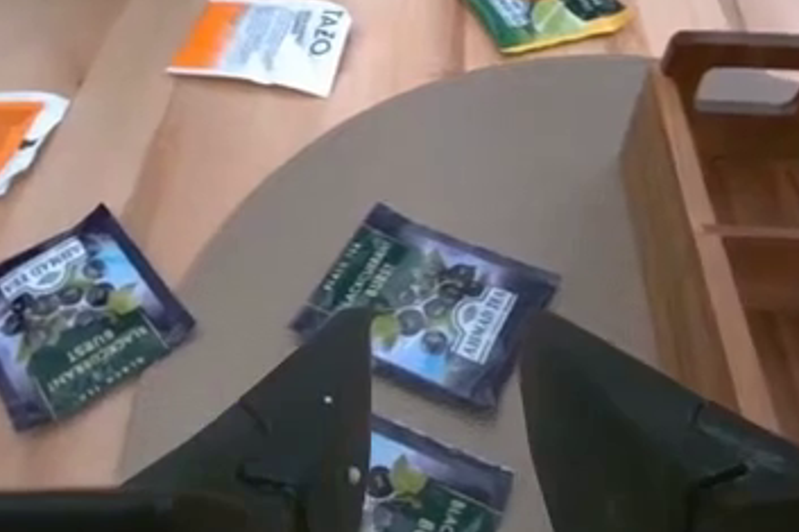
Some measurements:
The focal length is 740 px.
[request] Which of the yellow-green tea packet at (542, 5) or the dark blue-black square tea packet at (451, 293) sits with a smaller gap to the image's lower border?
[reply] The dark blue-black square tea packet
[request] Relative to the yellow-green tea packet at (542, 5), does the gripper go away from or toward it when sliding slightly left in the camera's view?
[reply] Away from
